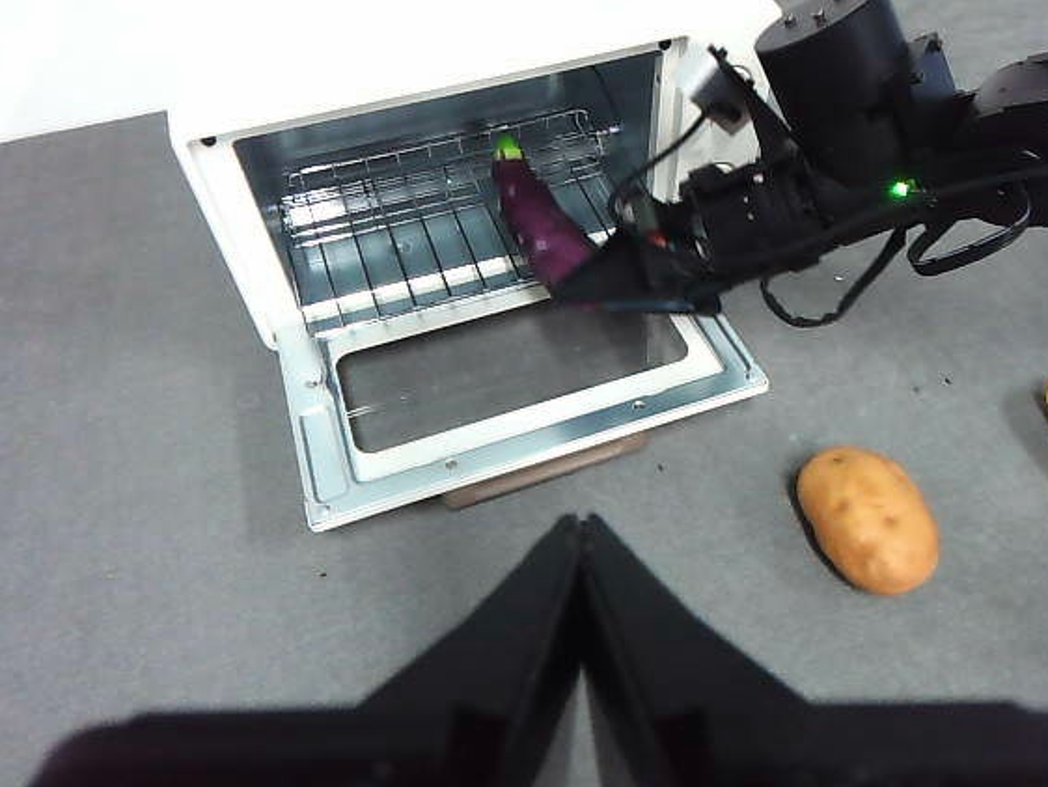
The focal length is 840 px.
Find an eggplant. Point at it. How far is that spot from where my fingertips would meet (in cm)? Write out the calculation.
Where the fingertips would meet: pixel (586, 575), depth ≈ 12.3 cm
Eggplant: pixel (551, 239), depth ≈ 54.9 cm
Forward = object depth - fingertip depth = 54.9 - 12.3 = 42.6 cm
Right of the fingertips ≈ -2.0 cm
Down from the fingertips ≈ -11.6 cm
Total distance = sqrt(forward^2 + right^2 + down^2) = sqrt(42.6^2 + (-2.0)^2 + (-11.6)^2) = 44.2 cm
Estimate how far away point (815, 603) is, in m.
0.493
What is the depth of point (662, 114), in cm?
53.9
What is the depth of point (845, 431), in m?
0.568
